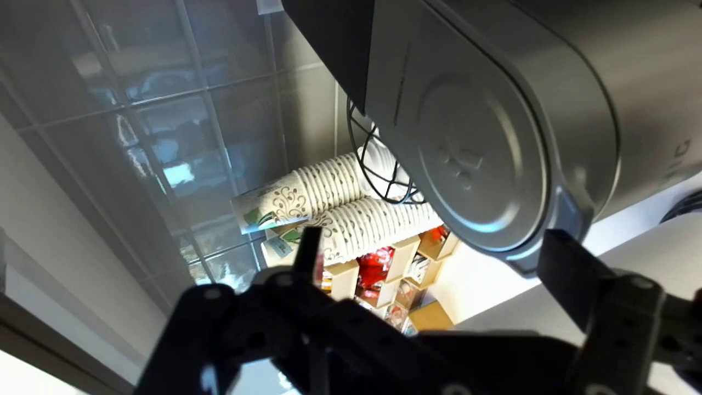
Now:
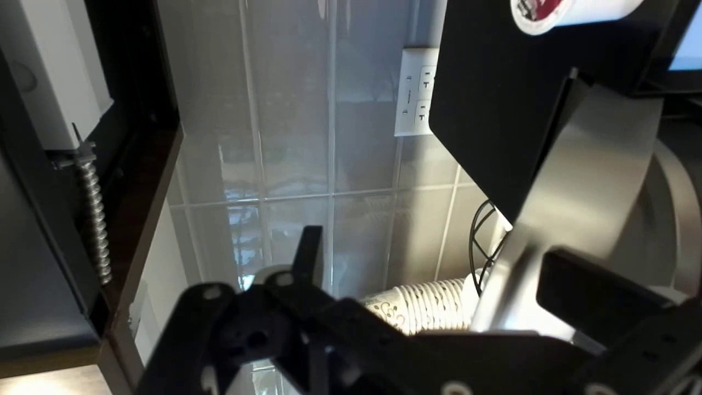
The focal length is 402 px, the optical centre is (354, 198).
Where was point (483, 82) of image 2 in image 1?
out of view
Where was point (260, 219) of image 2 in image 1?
[134, 126]
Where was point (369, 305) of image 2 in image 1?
[270, 192]
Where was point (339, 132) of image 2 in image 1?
[194, 16]
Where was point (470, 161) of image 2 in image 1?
[322, 45]
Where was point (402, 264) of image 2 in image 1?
[299, 146]
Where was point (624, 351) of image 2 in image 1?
on the gripper
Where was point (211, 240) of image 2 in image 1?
[84, 157]
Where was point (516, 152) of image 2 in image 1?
[353, 38]
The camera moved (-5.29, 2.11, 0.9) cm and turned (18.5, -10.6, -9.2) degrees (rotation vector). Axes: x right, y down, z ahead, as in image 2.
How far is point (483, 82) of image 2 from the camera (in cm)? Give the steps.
In image 1: out of view, so can't triangulate
Depth ≈ 32.6 cm
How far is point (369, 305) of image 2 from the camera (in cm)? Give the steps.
In image 1: (270, 192)
Lens distortion: small
With the camera's turn undone = (270, 192) rotated by (-18.5, 10.6, 9.2) degrees = (335, 316)
Parallax in x = 335 - 369 = -34 px
Pixels from centre = 335 - 354 = -19 px
Depth = (focal length × move right - pixels from centre × move ahead) / parallax = (402 × (-5.29) - (-19) × 0.9) / (-34) = (-2126.58 - (-17.1)) / (-34) = -2109.48 / (-34) = 62.0 cm
